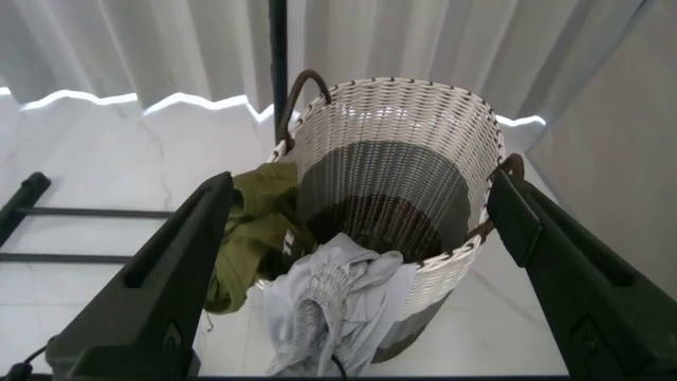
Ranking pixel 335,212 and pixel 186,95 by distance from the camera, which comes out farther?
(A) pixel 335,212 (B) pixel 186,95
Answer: B
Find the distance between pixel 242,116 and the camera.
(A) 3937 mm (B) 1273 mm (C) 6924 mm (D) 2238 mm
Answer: B
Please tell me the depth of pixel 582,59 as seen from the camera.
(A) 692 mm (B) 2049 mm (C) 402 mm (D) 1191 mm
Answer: D
